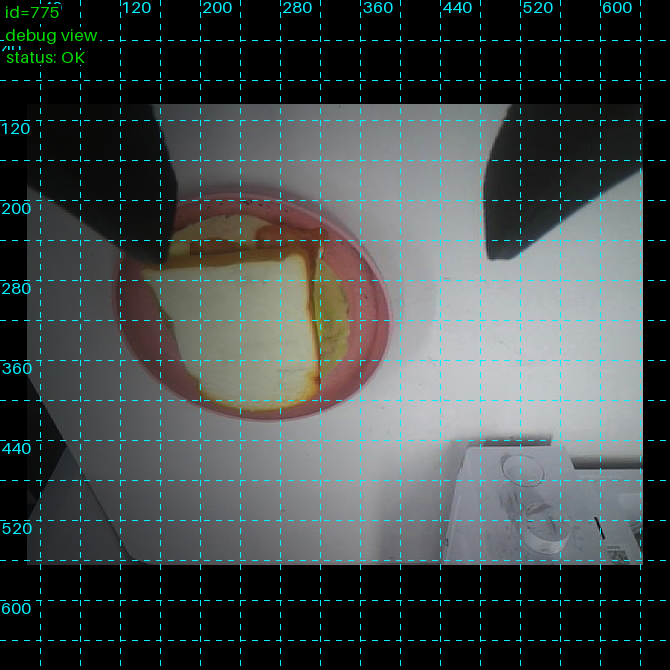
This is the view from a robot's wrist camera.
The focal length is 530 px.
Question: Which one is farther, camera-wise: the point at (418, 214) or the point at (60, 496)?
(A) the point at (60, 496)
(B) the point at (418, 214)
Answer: (A)

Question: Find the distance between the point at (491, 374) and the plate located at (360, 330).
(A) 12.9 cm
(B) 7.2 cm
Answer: (A)

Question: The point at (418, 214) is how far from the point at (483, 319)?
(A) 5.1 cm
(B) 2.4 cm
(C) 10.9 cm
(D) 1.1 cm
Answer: (C)

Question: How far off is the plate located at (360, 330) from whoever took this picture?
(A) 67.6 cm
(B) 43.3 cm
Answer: (B)

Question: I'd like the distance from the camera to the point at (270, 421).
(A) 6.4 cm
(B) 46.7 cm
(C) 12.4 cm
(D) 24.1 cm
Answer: (B)

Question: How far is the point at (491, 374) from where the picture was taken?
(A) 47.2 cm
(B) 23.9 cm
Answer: (A)

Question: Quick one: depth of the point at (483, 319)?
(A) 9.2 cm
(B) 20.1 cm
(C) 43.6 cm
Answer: (C)

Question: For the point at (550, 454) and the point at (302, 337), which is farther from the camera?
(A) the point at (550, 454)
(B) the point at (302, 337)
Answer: (A)

